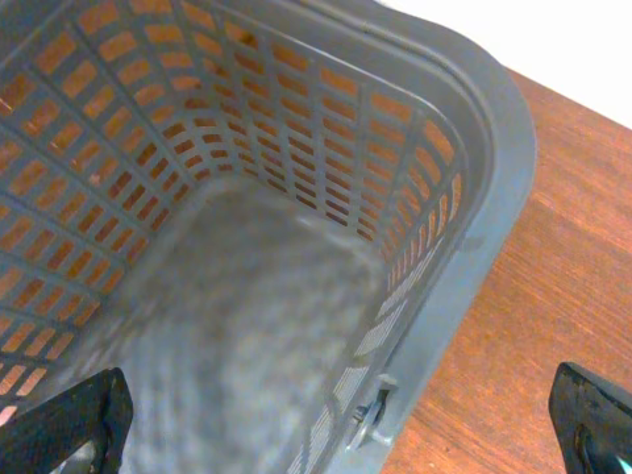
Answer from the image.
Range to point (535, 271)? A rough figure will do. The camera is separated from point (535, 271) by 0.44 m.
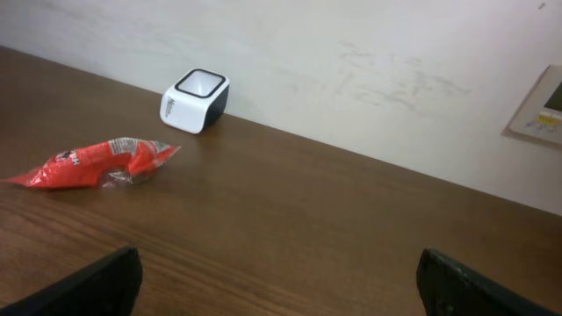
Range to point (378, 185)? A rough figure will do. The camera is separated from point (378, 185) by 0.52 m.
